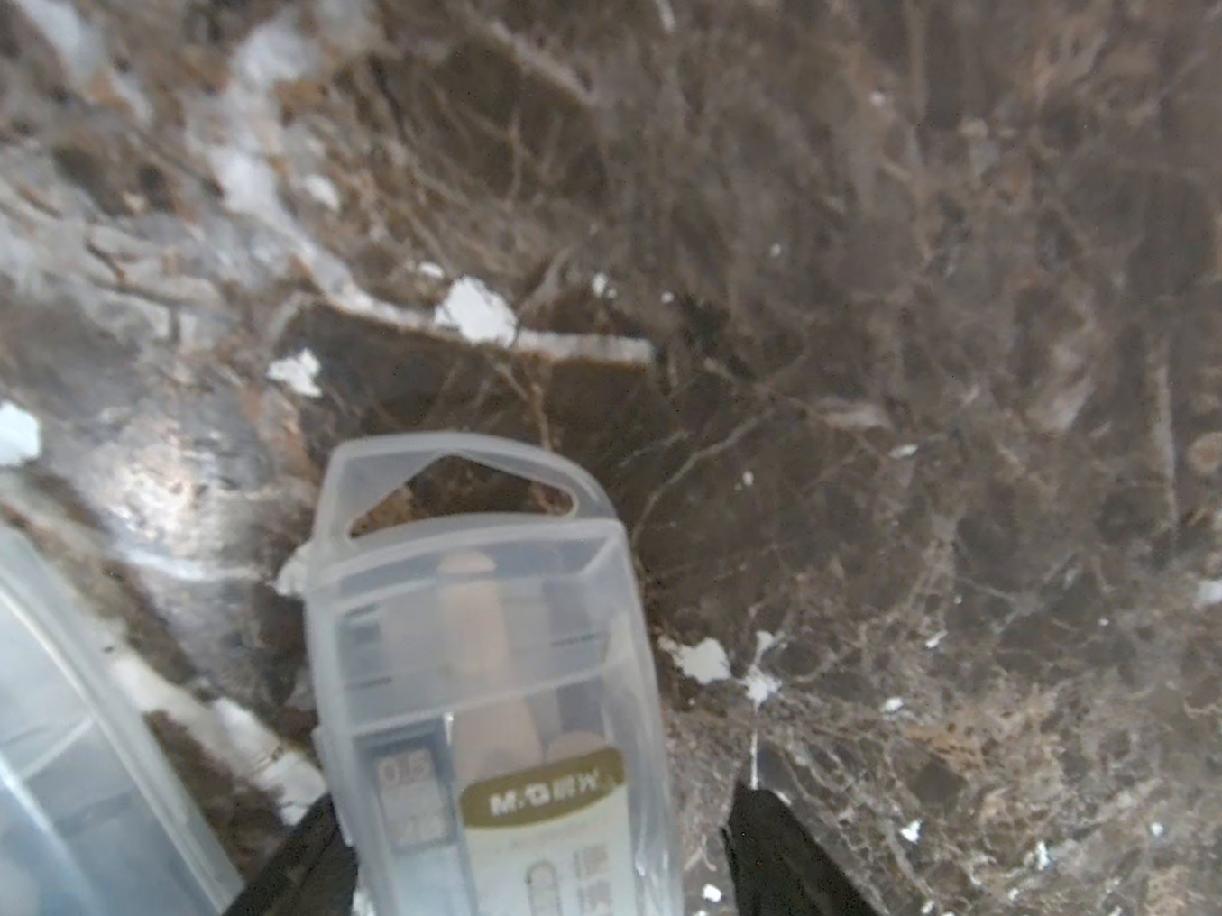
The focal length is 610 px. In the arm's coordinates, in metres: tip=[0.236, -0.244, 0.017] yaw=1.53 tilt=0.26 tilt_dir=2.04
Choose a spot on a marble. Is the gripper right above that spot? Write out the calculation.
Marble: at (940, 240)
Where the gripper would land: (540, 826)
Gap right in the image ≈ 0.059 m
Gap up in the image ≈ 0.080 m
Image right, in the arm's axes = (cos(yaw), sin(yaw)) = (cos(1.53), sin(1.53)) = (0.041, 0.999)
Image up, in the arm's axes = (-sin(yaw), cos(yaw)) = (-0.999, 0.041)
Move = gap right × image right + gap up × image up = 0.059 × (0.041, 0.999) + 0.080 × (-0.999, 0.041) = (-0.078, 0.062) m
Target = tip + move = (0.236, -0.244) + (-0.078, 0.062) = (0.158, -0.182) m
Length of the move = √((-0.078)² + 0.062²) = 0.100 m
Lined up (within 0.02 m)? 0.100 ≥ 0.02, so no
